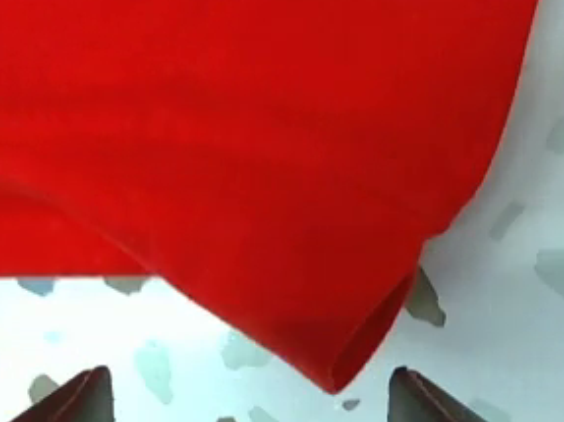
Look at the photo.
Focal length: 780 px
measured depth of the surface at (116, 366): 23.1 centimeters
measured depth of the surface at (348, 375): 18.4 centimeters
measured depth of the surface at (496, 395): 19.4 centimeters
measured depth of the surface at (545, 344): 18.7 centimeters
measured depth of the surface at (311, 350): 18.5 centimeters
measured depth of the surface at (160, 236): 20.4 centimeters
